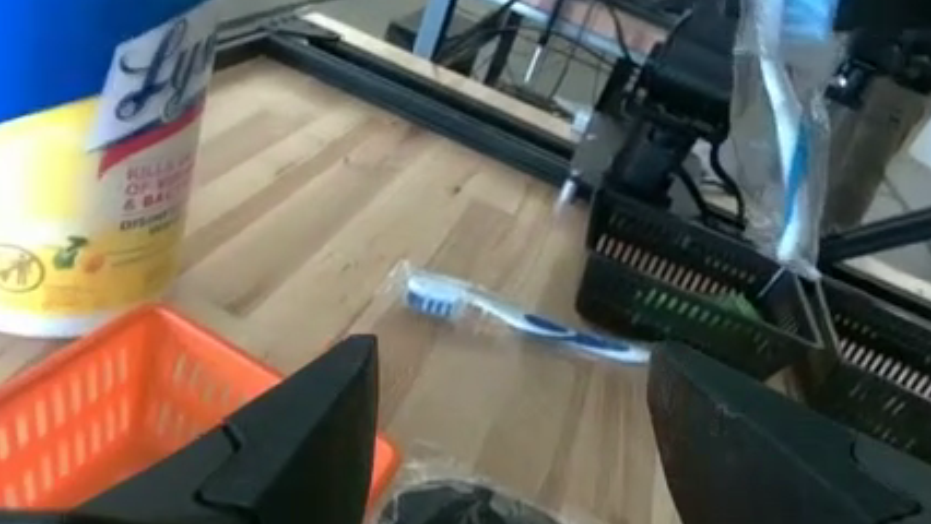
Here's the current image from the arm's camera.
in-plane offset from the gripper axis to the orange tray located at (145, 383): 5 inches left, 3 inches down
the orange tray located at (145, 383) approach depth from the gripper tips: 5 inches
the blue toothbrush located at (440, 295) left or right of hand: Left
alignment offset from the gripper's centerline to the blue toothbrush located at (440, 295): 1 inch left / 4 inches down
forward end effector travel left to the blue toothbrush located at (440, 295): 11 inches
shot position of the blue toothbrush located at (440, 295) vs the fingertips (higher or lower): Higher
